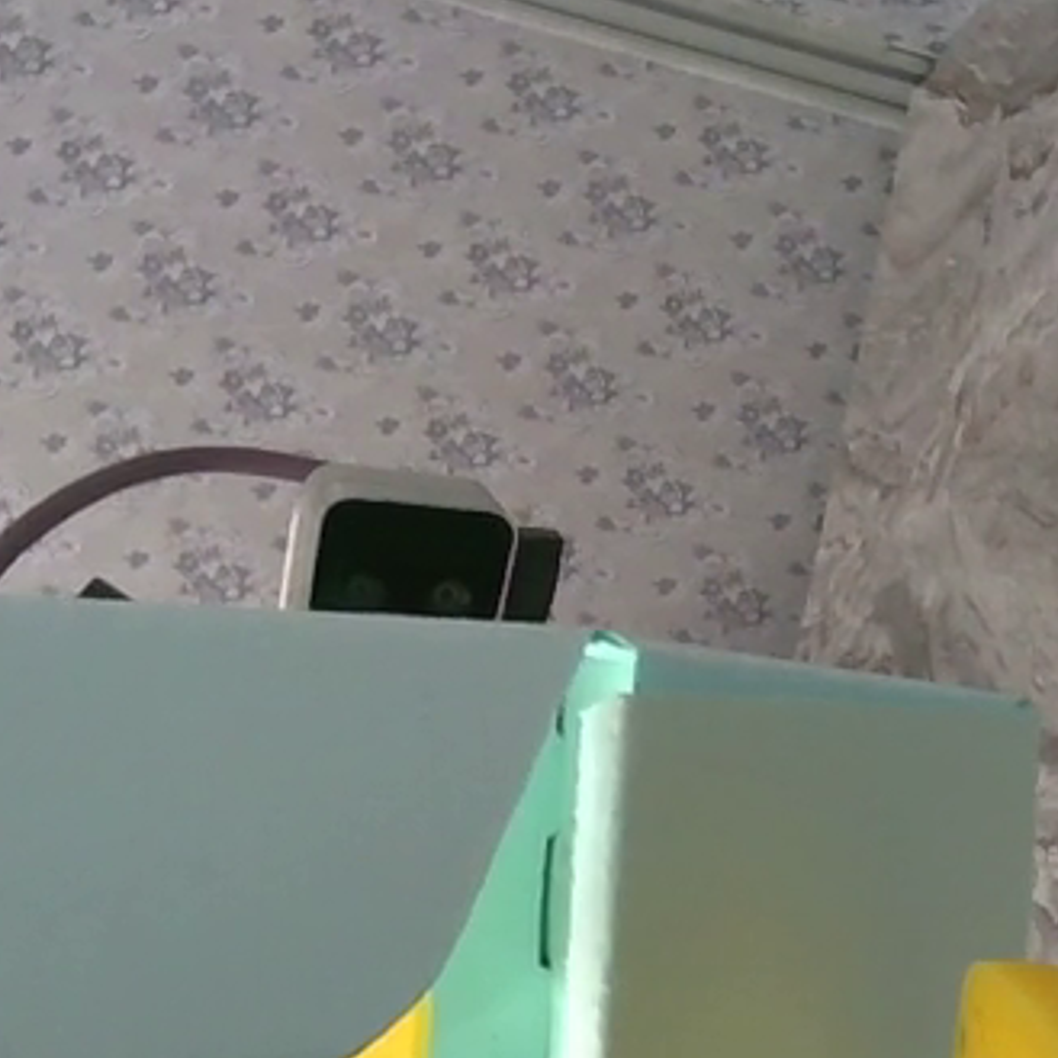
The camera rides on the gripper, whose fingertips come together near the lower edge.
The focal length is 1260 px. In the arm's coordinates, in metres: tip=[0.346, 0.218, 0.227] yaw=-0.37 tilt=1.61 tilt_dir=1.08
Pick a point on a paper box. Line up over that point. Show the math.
Paper box: pixel (795, 1004)
Spot straight below the gripper: (663, 1047)
Offset right in the image ≈ 0.004 m
Offset up in the image ≈ 0.005 m
Image right, in the arm's axes = (cos(yaw), sin(yaw)) = (cos(-0.37), sin(-0.37)) = (0.932, -0.362)
Image up, in the arm's axes = (-sin(yaw), cos(yaw)) = (0.362, 0.932)
Move = offset right * image right + offset up * image up = 0.004 * (0.932, -0.362) + 0.005 * (0.362, 0.932) = (0.006, 0.003) m
New position = tip + move = (0.346, 0.218) + (0.006, 0.003) = (0.352, 0.221) m
Distance to move = sqrt(0.006^2 + 0.003^2) = 0.007 m
Lined up before the move (within 0.02 m)? 0.007 < 0.02, so yes
